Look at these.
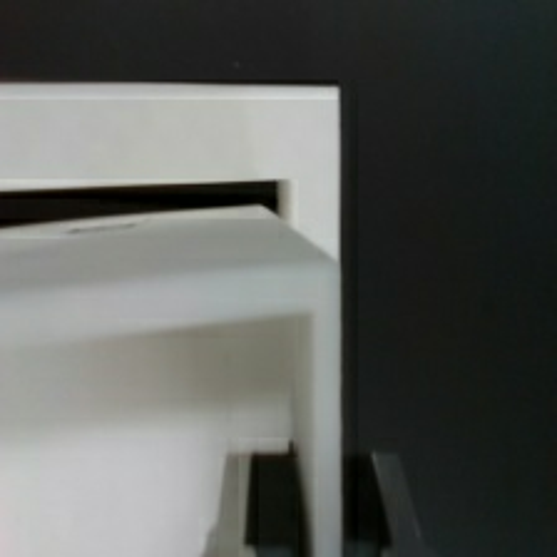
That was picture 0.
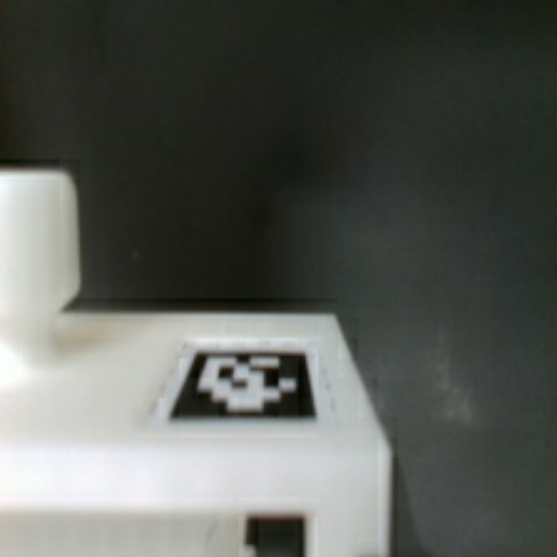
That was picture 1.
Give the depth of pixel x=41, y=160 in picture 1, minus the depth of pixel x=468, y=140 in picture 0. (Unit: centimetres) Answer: -8.2 cm.
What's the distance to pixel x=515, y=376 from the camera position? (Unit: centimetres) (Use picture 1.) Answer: 12.4 cm.
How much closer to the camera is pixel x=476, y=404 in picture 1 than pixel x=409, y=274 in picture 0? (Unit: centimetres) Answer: 7.0 cm.
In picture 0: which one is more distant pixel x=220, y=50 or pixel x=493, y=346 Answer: Pixel x=493, y=346.
